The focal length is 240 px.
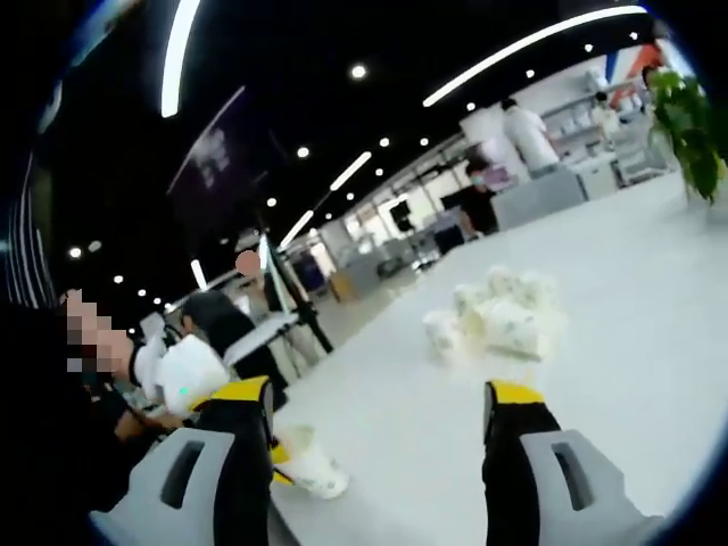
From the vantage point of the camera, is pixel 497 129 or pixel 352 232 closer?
pixel 497 129

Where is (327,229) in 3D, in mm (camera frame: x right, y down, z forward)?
(-1154, -1104, 5439)

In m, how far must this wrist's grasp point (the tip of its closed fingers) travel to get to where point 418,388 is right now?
0.252

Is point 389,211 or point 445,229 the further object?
point 389,211

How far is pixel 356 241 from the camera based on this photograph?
215.42 inches

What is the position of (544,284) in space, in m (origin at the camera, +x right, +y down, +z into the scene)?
(0.232, 0.011, 0.277)

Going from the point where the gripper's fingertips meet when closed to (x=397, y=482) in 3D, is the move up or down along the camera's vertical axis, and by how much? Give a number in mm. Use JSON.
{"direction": "down", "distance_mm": 163}

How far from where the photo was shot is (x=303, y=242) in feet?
17.659

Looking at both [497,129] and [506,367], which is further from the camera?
[497,129]

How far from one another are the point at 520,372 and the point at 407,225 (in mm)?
4896

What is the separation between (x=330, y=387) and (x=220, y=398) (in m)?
0.449

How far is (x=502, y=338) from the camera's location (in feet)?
0.957

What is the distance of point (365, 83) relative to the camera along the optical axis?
2431 mm

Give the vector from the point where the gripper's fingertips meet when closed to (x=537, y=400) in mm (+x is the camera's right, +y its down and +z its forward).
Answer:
(54, -5, -55)

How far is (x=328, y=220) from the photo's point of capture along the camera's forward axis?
5566 millimetres

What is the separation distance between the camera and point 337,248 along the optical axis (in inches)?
216.11

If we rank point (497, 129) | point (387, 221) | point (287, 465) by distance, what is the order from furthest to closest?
point (387, 221), point (497, 129), point (287, 465)

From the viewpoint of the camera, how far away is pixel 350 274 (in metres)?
5.509

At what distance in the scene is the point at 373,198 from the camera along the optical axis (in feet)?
17.984

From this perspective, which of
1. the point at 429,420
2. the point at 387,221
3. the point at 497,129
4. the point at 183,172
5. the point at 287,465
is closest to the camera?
the point at 287,465

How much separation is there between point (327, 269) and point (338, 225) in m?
1.039

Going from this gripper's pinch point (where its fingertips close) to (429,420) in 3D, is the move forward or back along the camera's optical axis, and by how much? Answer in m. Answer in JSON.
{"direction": "forward", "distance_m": 0.137}

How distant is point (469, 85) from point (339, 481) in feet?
16.362

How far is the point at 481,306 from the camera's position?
0.344 metres

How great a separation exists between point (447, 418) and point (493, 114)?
5225 mm

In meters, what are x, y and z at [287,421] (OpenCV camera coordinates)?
(-0.185, 0.298, 0.407)

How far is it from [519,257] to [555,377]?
0.500 meters
